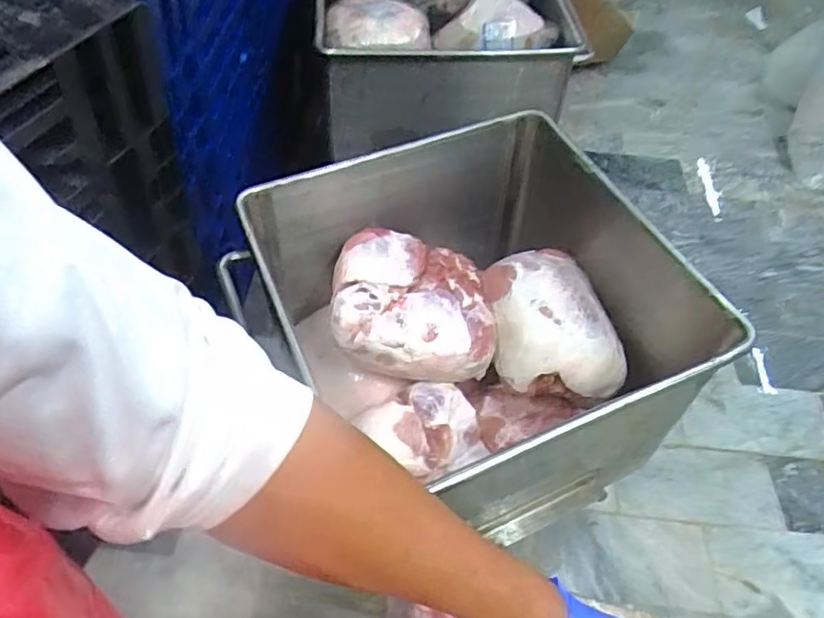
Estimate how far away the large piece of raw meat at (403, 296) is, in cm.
118.8
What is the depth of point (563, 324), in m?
1.133
